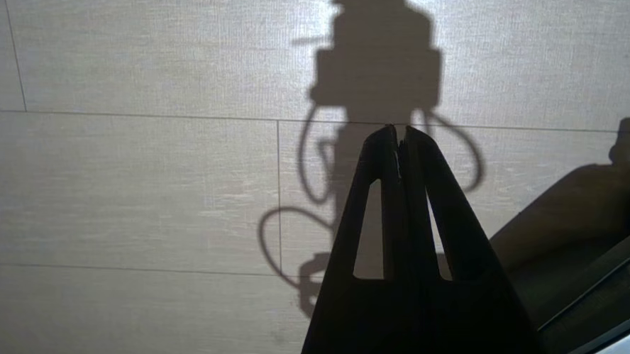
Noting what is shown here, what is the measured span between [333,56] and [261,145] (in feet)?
0.422

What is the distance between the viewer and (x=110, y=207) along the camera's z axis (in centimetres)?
57.9

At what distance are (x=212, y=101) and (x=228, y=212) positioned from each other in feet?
0.436

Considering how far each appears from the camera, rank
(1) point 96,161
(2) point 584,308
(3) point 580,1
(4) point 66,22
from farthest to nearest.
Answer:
(1) point 96,161
(4) point 66,22
(3) point 580,1
(2) point 584,308

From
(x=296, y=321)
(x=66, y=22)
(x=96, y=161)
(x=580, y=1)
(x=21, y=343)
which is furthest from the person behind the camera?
(x=21, y=343)

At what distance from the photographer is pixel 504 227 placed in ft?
1.747

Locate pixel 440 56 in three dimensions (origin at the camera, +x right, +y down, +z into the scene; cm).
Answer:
(13.4, -12.9, 47.8)

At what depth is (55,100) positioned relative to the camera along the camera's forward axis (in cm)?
54.1

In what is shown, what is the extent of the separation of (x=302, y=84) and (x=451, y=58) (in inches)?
6.38

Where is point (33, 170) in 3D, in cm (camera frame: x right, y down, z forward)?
(-32.8, -0.8, 57.5)

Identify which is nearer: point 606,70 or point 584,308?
point 584,308

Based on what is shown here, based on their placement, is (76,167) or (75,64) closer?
(75,64)

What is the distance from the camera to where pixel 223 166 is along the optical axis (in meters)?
0.545

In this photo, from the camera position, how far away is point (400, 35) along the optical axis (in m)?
0.476

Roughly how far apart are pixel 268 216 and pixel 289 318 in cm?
14.4

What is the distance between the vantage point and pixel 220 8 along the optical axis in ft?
1.597

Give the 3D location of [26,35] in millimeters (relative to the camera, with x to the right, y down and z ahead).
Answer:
(-307, -153, 520)

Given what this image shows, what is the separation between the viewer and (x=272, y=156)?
0.534m

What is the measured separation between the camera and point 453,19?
18.28 inches

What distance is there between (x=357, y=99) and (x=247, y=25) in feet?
0.460

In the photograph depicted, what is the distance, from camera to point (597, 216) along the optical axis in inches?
20.28

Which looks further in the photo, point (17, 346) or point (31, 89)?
point (17, 346)

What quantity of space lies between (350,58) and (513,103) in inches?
7.24
